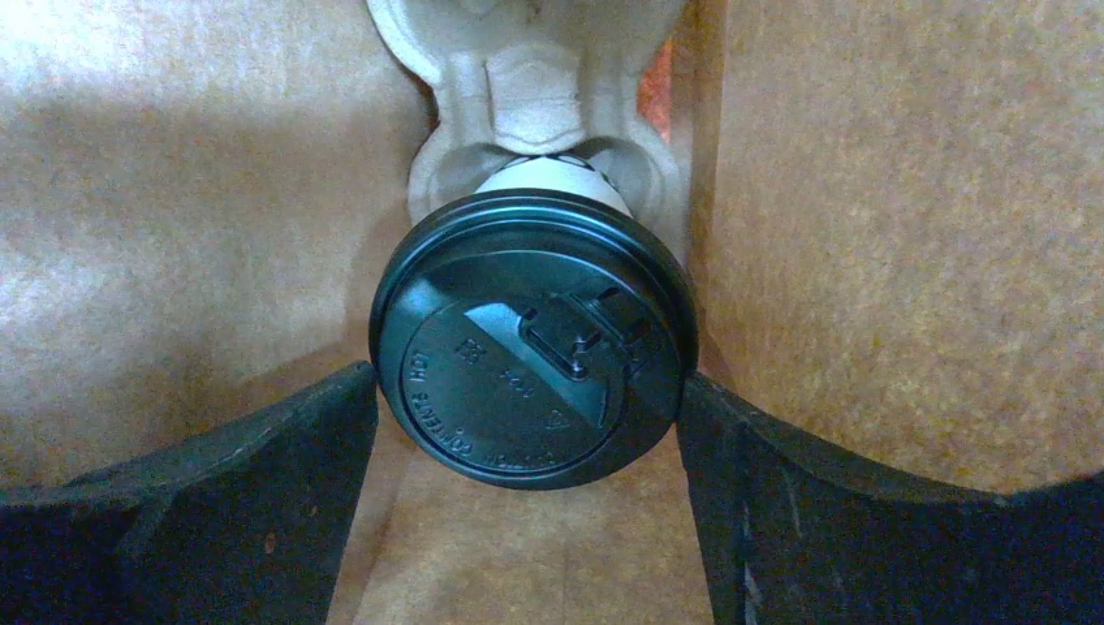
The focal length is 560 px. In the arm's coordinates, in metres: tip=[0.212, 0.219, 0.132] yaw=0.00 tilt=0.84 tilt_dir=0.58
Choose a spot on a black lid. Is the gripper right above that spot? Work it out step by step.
Black lid: at (534, 328)
Where the gripper would land: (524, 376)
Gap right in the image ~ -0.008 m
Gap up in the image ~ 0.023 m
Image right, in the arm's axes = (cos(yaw), sin(yaw)) = (cos(0.00), sin(0.00)) = (1.000, 0.000)
Image up, in the arm's axes = (-sin(yaw), cos(yaw)) = (0.000, 1.000)
Move = gap right * image right + gap up * image up = -0.008 * (1.000, 0.000) + 0.023 * (0.000, 1.000) = (-0.008, 0.023) m
New position = tip + move = (0.212, 0.219) + (-0.008, 0.023) = (0.204, 0.242) m
Distance to move = sqrt((-0.008)**2 + 0.023**2) = 0.024 m
Lined up (within 0.02 m)? 0.024 >= 0.02, so no
